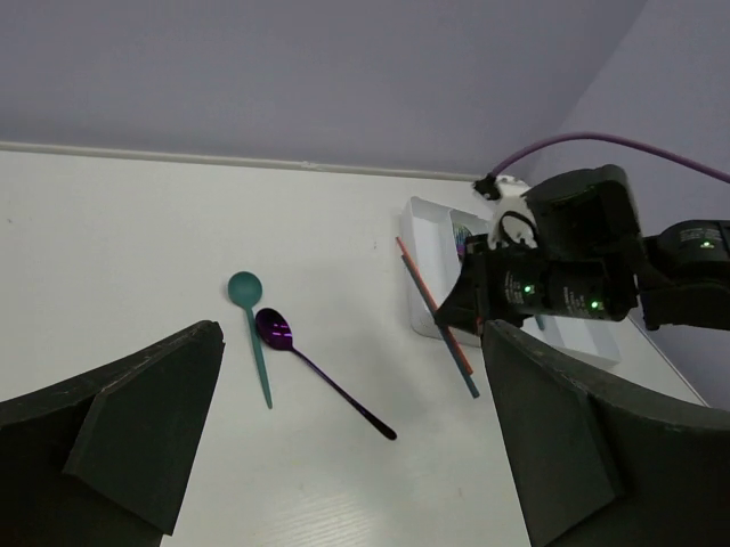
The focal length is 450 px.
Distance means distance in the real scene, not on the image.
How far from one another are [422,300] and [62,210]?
46.5 centimetres

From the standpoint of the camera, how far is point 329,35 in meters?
0.665

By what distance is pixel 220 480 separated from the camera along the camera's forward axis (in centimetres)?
39.5

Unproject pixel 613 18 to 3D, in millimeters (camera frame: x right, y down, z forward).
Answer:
(450, -480, 811)

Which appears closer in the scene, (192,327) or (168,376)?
(168,376)

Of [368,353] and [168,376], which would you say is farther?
[368,353]

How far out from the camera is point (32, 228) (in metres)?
0.507

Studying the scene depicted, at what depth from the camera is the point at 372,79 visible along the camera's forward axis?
2.443 feet

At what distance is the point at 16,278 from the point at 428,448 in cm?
47.2

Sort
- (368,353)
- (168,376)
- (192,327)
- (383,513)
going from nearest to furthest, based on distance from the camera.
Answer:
(168,376)
(192,327)
(383,513)
(368,353)

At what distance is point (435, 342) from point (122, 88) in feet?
1.847

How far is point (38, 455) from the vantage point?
7.1cm

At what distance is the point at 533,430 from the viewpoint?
10.6 centimetres

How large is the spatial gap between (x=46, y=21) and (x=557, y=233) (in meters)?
0.633

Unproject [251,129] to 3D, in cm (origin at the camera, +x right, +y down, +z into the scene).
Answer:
(-19.4, -25.0, 73.9)

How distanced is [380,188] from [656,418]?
2.547 ft

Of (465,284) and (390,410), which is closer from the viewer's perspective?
(465,284)

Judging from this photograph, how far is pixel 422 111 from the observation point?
829 millimetres

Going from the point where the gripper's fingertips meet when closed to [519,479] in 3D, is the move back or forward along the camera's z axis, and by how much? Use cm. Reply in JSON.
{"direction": "back", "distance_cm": 3.3}

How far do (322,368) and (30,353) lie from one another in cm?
28.3

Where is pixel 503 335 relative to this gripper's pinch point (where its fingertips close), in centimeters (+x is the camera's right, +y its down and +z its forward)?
(4.5, 0.0, -2.0)

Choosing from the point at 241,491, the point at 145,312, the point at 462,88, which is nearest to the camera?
the point at 241,491

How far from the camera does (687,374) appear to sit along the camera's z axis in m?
0.780

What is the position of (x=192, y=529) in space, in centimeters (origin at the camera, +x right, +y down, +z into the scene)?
(-14.5, 20.5, 36.3)

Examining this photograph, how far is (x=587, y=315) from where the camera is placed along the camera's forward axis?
35.3cm

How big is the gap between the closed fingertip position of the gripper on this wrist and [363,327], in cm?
42.9

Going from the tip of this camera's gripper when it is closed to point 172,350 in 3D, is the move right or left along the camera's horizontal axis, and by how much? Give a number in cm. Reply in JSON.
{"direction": "left", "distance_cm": 4.6}
